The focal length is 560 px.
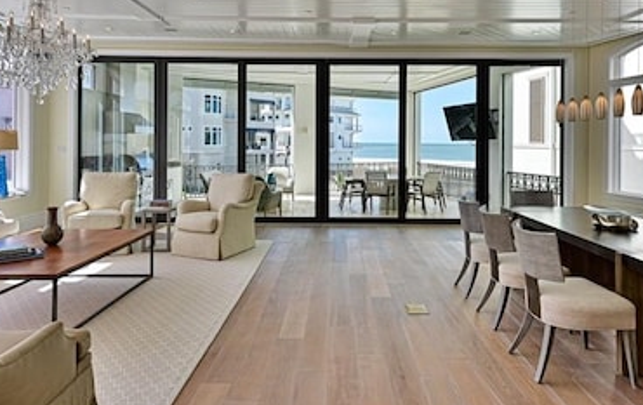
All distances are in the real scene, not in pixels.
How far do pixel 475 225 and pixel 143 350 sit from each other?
2798 millimetres

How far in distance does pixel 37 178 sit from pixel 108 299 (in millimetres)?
5124

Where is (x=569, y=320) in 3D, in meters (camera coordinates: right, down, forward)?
(1.38, 0.65, 3.11)

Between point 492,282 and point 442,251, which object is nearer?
point 492,282

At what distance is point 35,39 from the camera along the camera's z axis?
15.8ft

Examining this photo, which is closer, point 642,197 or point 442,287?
point 442,287

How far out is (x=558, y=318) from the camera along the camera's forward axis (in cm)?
315

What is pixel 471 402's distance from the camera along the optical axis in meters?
2.90

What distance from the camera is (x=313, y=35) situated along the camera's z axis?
8.34m

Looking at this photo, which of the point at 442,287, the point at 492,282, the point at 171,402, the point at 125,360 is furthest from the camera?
the point at 442,287

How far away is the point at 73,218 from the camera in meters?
7.02

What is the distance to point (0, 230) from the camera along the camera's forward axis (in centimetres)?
643

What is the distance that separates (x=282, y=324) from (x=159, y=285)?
1.63 meters

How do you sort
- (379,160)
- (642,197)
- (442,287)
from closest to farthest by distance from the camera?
(442,287), (642,197), (379,160)

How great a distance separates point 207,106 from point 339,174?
2.52 metres

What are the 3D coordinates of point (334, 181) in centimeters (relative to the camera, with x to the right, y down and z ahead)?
(23, -36, 962)

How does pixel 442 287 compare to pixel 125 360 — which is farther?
pixel 442 287

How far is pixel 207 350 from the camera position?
3.66 metres

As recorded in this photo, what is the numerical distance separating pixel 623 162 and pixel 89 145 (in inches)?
336

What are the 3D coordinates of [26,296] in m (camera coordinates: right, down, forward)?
(-2.54, 0.81, 4.97)

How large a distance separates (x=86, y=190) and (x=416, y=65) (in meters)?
5.43

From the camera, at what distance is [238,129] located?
31.3 feet

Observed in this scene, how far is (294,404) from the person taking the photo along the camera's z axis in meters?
2.90
